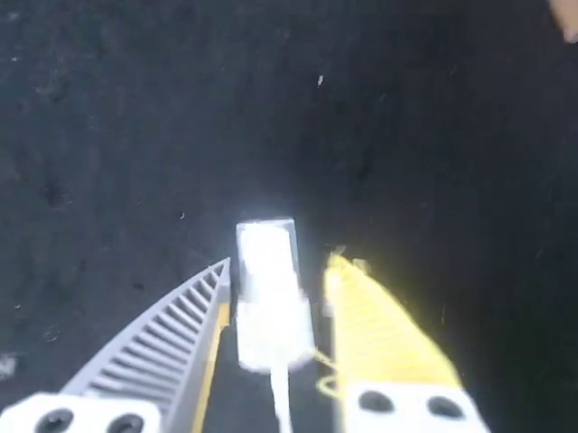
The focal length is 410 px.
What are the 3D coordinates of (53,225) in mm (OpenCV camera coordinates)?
(-96, 6, 176)

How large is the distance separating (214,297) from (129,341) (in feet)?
0.084

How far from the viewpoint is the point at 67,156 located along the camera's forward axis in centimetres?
17.2

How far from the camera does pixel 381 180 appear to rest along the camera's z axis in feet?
0.545

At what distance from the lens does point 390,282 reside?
0.173 m

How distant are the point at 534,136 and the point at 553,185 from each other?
0.021 metres

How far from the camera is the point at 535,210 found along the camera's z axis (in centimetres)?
16.3

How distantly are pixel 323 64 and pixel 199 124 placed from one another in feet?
0.181

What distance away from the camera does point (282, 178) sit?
0.552ft

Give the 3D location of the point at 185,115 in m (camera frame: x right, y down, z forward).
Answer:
(-0.037, -0.039, 0.167)

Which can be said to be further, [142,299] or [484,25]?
[142,299]

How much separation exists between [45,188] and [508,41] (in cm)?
19.4

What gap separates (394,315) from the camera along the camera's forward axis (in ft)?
0.335

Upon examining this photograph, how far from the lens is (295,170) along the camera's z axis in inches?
6.60

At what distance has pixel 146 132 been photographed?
16.9 centimetres

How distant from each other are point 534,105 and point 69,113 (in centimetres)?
18.4

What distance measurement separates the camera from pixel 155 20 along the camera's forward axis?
0.163m

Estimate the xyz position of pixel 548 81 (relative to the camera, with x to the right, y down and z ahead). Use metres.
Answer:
(0.103, -0.049, 0.156)

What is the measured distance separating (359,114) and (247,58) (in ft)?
0.162
